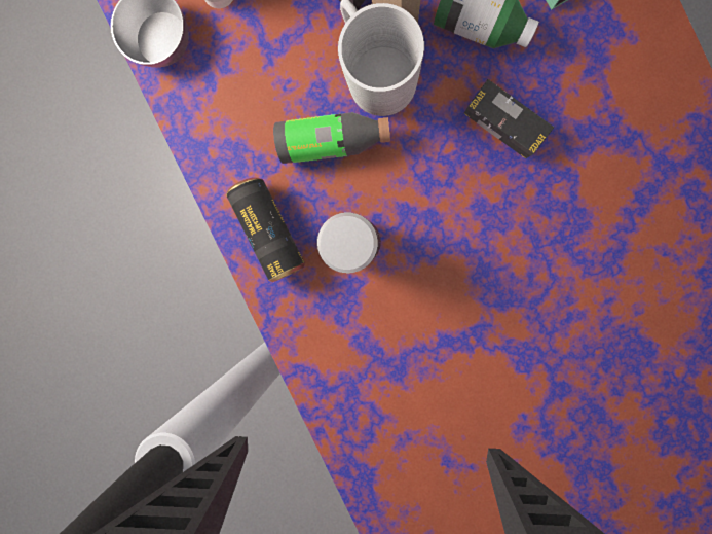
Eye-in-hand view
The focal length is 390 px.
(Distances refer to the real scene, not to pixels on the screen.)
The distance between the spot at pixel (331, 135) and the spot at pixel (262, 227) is 14.5 cm.
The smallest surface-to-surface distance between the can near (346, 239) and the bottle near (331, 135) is 8.1 cm.
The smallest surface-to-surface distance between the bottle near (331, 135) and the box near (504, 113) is 10.2 cm.
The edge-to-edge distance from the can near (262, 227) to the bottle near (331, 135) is 3.4 cm.
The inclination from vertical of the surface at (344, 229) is 90 degrees.
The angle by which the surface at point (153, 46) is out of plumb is 90 degrees.
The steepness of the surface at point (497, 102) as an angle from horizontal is 0 degrees.
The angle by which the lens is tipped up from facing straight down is 7 degrees.
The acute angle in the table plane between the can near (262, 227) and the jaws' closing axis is 61 degrees.
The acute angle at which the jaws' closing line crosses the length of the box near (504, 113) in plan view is 34 degrees.
